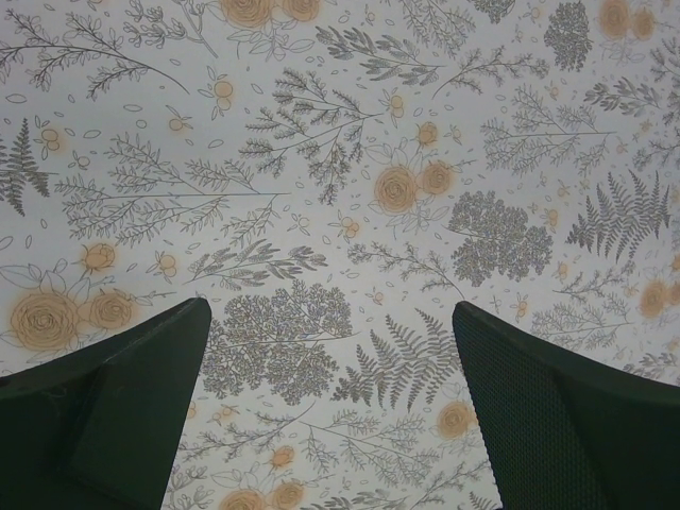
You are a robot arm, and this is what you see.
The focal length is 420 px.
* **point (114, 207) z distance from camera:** 11.3 inches
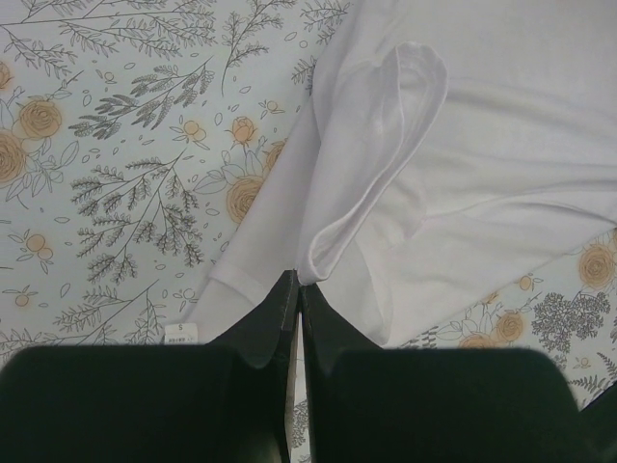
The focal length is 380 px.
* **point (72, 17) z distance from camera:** 10.5 inches
